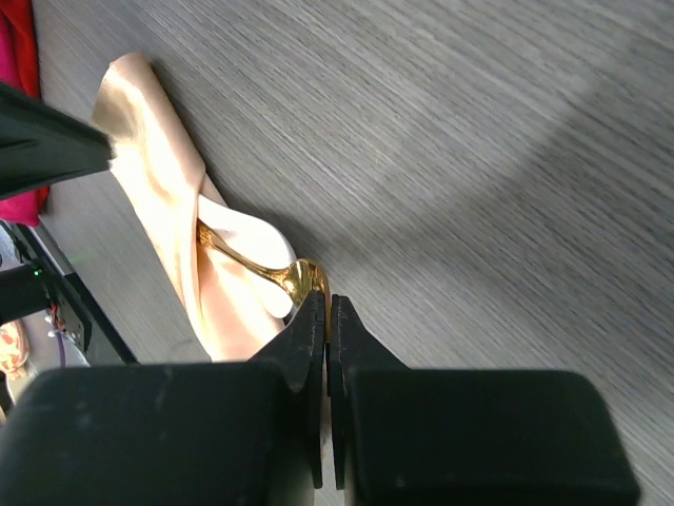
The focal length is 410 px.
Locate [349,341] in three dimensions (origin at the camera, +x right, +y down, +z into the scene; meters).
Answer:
(0.002, 0.020, 0.096)

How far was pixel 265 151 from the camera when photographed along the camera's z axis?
0.665 feet

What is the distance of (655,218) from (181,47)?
0.225 metres

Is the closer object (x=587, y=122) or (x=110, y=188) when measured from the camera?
(x=587, y=122)

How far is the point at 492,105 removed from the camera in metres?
0.130

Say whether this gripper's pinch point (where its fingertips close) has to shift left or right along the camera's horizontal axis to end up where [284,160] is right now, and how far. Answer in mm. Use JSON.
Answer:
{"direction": "left", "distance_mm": 23}

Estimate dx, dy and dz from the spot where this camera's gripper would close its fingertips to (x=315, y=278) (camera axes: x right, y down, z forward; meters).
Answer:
(-0.006, -0.008, 0.014)

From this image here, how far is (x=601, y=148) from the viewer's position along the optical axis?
115 millimetres

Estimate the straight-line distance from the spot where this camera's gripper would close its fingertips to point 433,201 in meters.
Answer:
0.053

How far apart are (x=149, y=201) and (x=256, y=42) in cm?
12.4

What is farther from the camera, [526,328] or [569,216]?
[526,328]

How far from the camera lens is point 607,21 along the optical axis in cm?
10.6

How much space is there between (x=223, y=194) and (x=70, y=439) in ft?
0.710

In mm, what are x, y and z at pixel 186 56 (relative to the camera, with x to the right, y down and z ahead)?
(-81, -104, 218)

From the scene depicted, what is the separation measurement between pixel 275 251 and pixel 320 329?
0.105 m

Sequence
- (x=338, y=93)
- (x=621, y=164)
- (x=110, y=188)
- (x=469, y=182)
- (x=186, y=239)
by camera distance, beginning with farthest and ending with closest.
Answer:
(x=110, y=188) > (x=186, y=239) > (x=338, y=93) > (x=469, y=182) > (x=621, y=164)

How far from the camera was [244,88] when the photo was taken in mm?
198

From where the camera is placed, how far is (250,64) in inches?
7.50

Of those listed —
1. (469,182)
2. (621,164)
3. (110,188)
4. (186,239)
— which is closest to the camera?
(621,164)

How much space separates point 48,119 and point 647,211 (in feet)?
0.868

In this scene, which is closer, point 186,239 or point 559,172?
point 559,172

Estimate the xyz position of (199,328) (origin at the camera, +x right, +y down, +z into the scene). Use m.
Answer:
(-0.086, 0.047, 0.254)

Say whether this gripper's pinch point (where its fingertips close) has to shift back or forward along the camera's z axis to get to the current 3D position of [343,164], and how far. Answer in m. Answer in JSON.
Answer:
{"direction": "forward", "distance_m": 0.026}

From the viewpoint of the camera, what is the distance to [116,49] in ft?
0.853

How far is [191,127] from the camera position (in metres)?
0.236

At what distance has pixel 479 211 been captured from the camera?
144 millimetres

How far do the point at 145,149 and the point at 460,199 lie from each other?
184 millimetres
